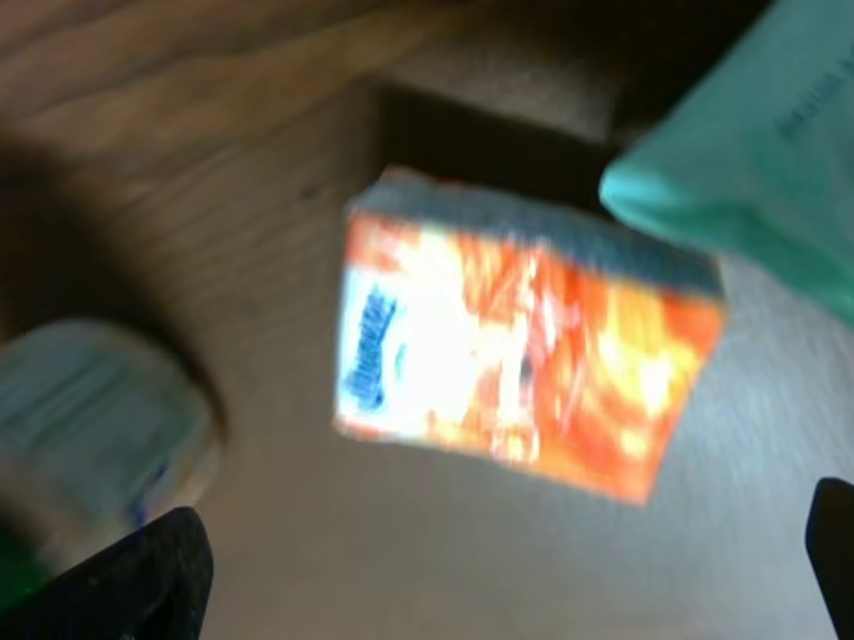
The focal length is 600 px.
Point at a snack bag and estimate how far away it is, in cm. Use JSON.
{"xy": [530, 320], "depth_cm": 10.8}
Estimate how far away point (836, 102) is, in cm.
8.3
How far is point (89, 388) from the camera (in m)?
0.144
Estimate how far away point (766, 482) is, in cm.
15.1
